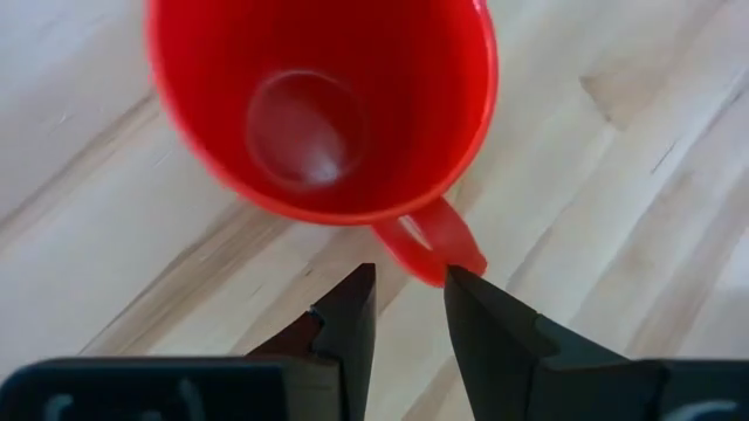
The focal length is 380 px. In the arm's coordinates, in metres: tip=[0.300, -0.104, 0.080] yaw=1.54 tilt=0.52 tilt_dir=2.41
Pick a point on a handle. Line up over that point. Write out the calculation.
Handle: at (438, 221)
Where the gripper would land: (343, 261)
Gap right in the picture ≈ 0.010 m
Gap up in the picture ≈ 0.017 m
Picture right, in the arm's axes = (cos(yaw), sin(yaw)) = (cos(1.54), sin(1.54)) = (0.031, 1.000)
Picture up, in the arm's axes = (-sin(yaw), cos(yaw)) = (-1.000, 0.031)
Move = gap right * picture right + gap up * picture up = 0.010 * (0.031, 1.000) + 0.017 * (-1.000, 0.031) = (-0.017, 0.011) m
Goal = tip + move = (0.300, -0.104) + (-0.017, 0.011) = (0.283, -0.093) m
Distance to move = sqrt((-0.017)^2 + 0.011^2) = 0.02025 m
Lined up before the move (within 0.02 m)? 0.02025 >= 0.02, so no
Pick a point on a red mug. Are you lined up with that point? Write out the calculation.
Red mug: at (329, 94)
Where the gripper would land: (343, 261)
Gap right in the picture ≈ -0.010 m
Gap up in the picture ≈ 0.076 m
Picture right, in the arm's axes = (cos(yaw), sin(yaw)) = (cos(1.54), sin(1.54)) = (0.031, 1.000)
Picture up, in the arm's axes = (-sin(yaw), cos(yaw)) = (-1.000, 0.031)
Move = gap right * picture right + gap up * picture up = -0.010 * (0.031, 1.000) + 0.076 * (-1.000, 0.031) = (-0.076, -0.008) m
Goal = tip + move = (0.300, -0.104) + (-0.076, -0.008) = (0.224, -0.112) m
Distance to move = sqrt((-0.076)^2 + (-0.008)^2) = 0.076 m
Lined up (within 0.02 m)? 0.076 >= 0.02, so no
